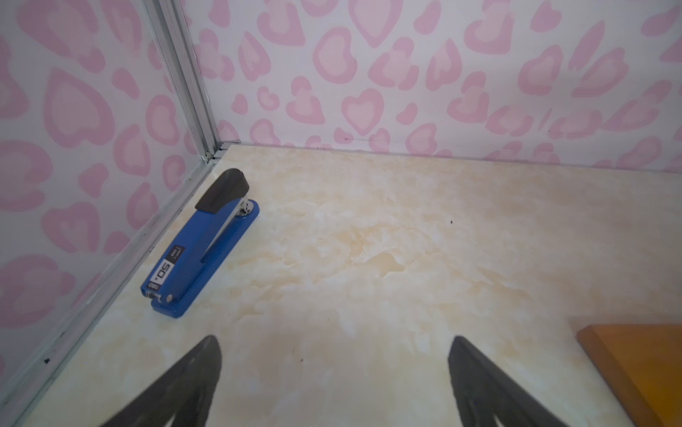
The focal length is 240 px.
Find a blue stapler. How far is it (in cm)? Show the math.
Position in the image: (197, 251)
Edges: (182, 228), (223, 259)
Span in pixels = √((223 − 182)² + (259 − 228)²) = 51 px
Actual span ≈ 5.1 cm
Distance from the camera = focal length × actual span / span in pixels = 240 × 5.1 / 51 = 24.0 cm
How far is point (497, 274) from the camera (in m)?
0.259
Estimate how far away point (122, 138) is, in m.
0.316
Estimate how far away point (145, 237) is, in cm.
34.3
